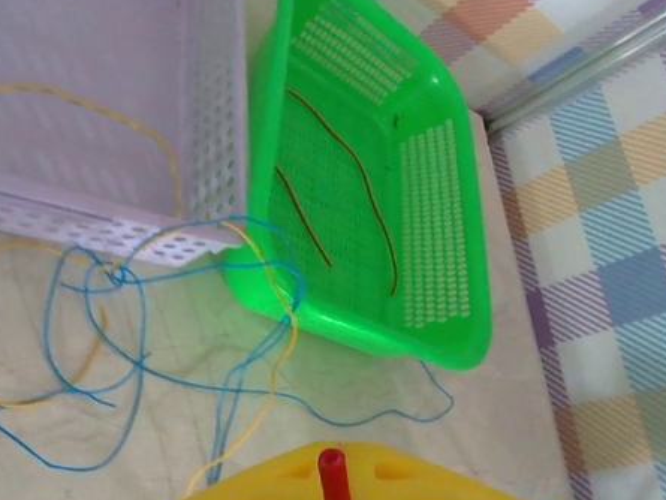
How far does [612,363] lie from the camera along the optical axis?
2.565ft

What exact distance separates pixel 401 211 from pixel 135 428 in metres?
0.37

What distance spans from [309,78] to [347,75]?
5.0 centimetres

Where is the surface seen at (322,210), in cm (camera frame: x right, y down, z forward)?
(-1.0, -3.9, 57.8)

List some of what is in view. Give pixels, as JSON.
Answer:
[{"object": "red cable", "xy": [335, 491]}, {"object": "yellow wire", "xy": [96, 105]}]

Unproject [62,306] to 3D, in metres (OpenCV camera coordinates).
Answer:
(-0.175, 0.036, 0.380)

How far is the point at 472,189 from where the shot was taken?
0.61m

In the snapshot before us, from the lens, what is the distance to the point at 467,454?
0.60m

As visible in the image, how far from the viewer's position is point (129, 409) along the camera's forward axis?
38.4cm

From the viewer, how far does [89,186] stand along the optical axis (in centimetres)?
42.1

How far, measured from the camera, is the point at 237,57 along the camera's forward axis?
0.46m

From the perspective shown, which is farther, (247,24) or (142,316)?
(247,24)

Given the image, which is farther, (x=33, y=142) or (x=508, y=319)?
(x=508, y=319)

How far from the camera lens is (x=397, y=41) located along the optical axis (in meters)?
0.64

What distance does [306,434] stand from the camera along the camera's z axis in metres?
0.47

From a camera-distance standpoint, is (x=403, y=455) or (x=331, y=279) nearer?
(x=403, y=455)

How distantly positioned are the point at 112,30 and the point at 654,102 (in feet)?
2.33

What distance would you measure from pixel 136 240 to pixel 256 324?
13.2cm
